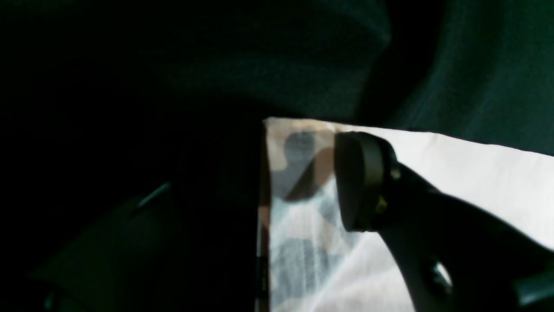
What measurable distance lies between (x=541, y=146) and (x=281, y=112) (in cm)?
15.1

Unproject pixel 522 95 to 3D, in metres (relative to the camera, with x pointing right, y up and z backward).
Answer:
(0.127, 0.033, -0.121)

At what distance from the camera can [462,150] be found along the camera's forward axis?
0.127 meters

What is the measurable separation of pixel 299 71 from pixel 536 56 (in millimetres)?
121

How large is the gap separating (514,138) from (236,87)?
153 millimetres

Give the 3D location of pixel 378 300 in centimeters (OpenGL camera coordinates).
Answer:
(6.1, -8.9, -14.8)

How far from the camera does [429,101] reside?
11.5 cm

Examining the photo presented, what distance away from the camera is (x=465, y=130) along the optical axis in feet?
0.407

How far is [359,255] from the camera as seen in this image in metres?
0.136

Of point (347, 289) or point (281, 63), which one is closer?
point (281, 63)

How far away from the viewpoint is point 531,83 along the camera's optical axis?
11.9 centimetres

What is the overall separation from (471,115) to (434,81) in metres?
0.031

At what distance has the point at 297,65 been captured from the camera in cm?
10.4

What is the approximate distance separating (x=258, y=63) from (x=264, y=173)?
49mm

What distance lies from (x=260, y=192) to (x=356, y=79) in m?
0.070

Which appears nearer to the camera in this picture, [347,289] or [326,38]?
[326,38]

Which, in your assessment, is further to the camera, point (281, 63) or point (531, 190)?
point (531, 190)

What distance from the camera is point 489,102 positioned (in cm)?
12.0

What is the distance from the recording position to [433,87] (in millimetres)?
113

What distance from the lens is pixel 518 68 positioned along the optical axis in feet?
0.382

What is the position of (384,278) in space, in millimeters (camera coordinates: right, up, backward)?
(62, -73, -142)
